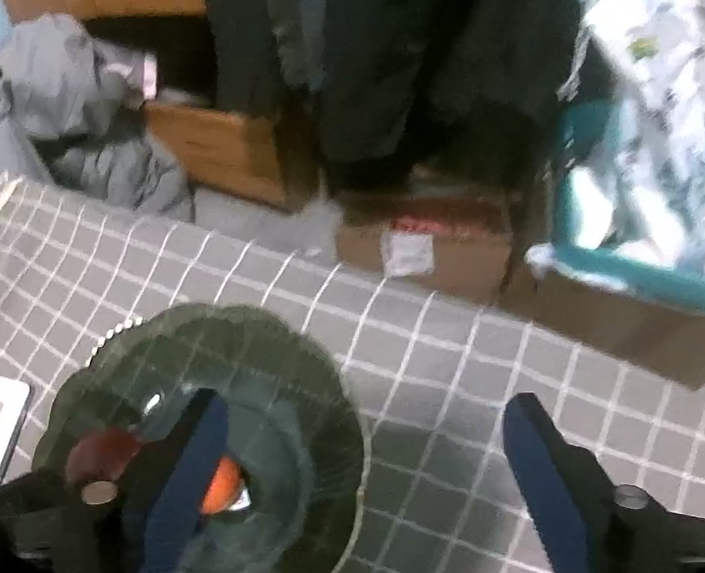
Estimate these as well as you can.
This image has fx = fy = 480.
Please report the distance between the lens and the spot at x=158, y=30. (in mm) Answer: Roughly 854 millimetres.
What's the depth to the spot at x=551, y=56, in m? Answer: 0.445 metres or so.
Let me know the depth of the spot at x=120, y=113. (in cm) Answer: It's about 83.9 centimetres away.
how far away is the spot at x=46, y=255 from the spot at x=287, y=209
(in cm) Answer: Roughly 54.1 centimetres.
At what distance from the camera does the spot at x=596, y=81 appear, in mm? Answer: I'd estimate 526 millimetres.
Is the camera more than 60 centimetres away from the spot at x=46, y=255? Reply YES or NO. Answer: NO
